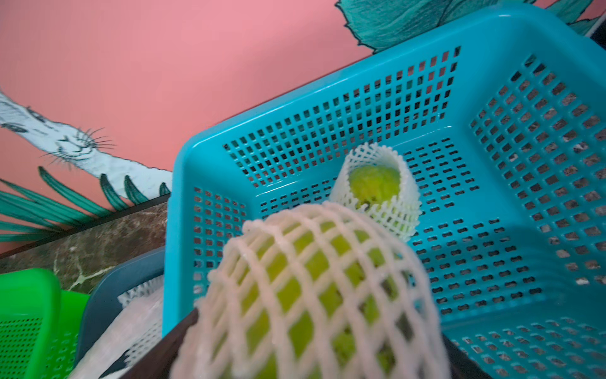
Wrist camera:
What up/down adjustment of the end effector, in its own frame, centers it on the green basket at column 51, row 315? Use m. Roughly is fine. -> You'd move 0.12 metres down.
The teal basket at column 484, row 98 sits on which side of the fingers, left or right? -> Looks like right.
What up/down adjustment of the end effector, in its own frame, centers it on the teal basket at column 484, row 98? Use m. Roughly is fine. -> Move the gripper 0.07 metres up.
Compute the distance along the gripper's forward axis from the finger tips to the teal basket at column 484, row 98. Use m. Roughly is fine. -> Estimated 0.18 metres.
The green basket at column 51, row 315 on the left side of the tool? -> Yes
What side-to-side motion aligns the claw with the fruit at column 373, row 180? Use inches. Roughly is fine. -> 2 inches right or so.
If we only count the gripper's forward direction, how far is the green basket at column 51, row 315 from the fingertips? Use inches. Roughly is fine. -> That'd be 3 inches.
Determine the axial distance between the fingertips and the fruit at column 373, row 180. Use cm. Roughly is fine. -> Roughly 10 centimetres.
